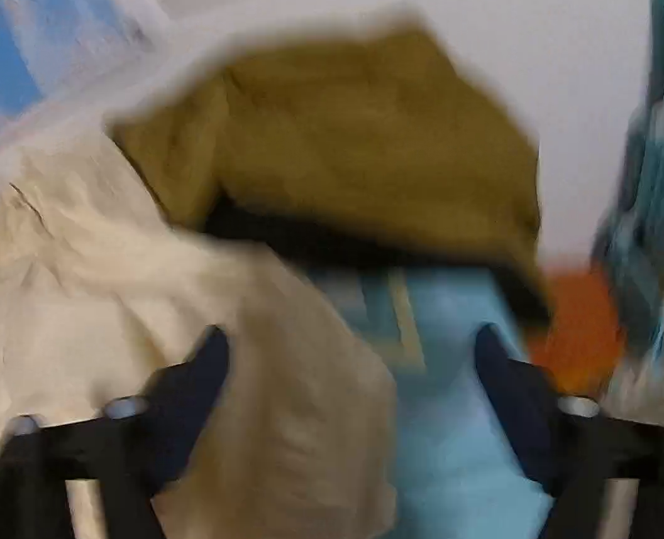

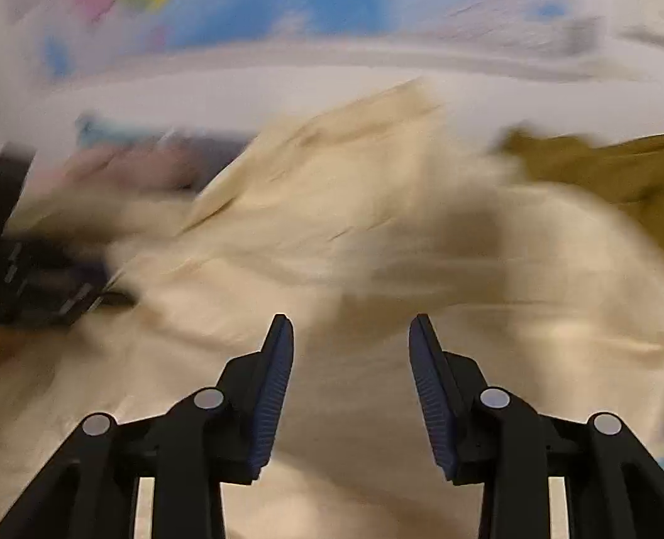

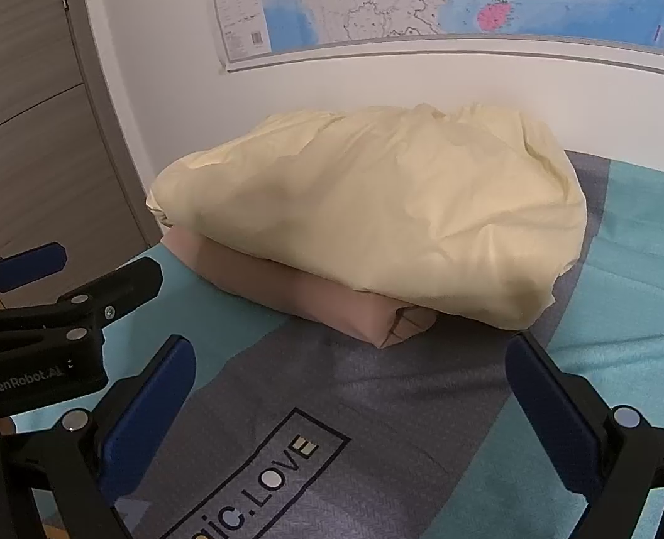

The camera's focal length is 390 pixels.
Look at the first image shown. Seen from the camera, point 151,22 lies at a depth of 298 mm.
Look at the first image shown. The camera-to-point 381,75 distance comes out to 275 mm.
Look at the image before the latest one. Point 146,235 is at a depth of 312 mm.
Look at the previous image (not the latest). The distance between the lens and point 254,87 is 351 mm.
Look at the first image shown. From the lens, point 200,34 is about 318 mm away.
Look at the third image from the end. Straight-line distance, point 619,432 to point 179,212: 258 mm.
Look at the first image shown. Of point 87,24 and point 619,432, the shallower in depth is point 619,432.
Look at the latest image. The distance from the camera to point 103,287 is 129 mm.
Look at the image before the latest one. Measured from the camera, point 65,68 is 470 mm away.
